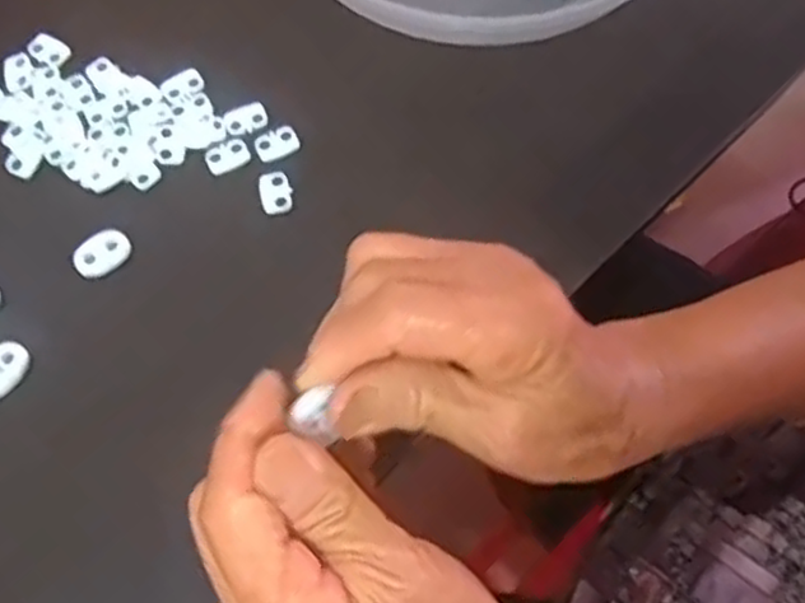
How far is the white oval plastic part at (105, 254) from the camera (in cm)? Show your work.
Endpoints: (77, 272), (127, 236)
Actual span ~ 2.5 cm
Apparent span = sqrt((127 - 77)**2 + (272 - 236)**2) = 62 px
Focal length ~ 840 px
Depth = focal length * actual span / apparent span = 840 * 2.5 / 62 = 33.9 cm
